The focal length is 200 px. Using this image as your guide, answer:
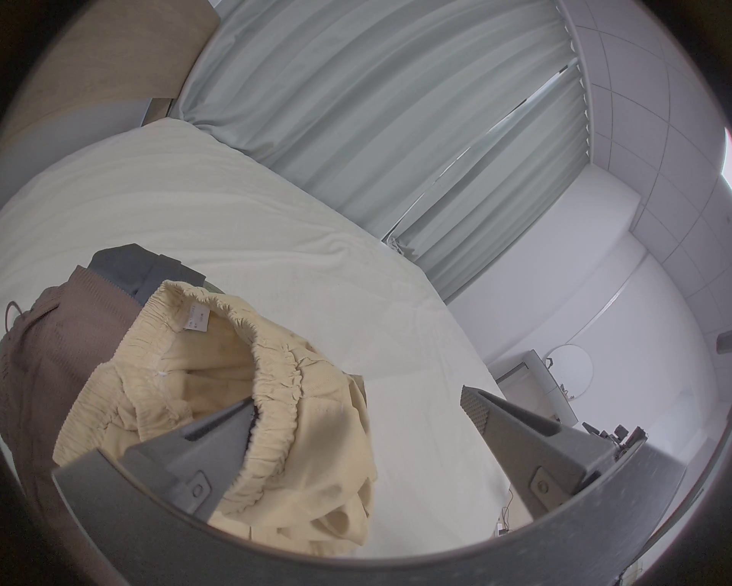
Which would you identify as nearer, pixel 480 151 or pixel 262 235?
pixel 262 235

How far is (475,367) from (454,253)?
1162 mm

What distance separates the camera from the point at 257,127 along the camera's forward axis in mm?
647

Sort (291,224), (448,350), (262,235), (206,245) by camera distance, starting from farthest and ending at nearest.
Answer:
(448,350)
(291,224)
(262,235)
(206,245)

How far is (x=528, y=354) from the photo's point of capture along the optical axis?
180.9 cm

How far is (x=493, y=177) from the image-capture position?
117.7cm

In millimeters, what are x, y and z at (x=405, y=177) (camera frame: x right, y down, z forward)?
(239, -702, 1079)

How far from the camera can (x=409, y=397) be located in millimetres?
400

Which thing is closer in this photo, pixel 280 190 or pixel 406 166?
pixel 280 190

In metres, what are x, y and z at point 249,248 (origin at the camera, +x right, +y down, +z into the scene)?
(-0.233, -0.089, 0.357)

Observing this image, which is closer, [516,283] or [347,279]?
[347,279]

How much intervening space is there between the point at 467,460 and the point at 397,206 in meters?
1.309

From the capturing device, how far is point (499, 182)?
1226mm

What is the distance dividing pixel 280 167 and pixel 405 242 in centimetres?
98.9

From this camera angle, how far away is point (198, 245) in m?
0.265

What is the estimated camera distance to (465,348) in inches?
39.85

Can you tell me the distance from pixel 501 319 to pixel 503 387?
3.051 feet

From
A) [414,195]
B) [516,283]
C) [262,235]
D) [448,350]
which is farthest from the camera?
[516,283]

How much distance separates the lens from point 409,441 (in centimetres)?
30.8

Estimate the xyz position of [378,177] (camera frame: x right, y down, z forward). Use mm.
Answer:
(71, -670, 1040)

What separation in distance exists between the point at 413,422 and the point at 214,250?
496 millimetres

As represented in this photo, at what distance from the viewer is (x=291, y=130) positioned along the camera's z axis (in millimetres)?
710

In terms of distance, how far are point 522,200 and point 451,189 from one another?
2.988 feet
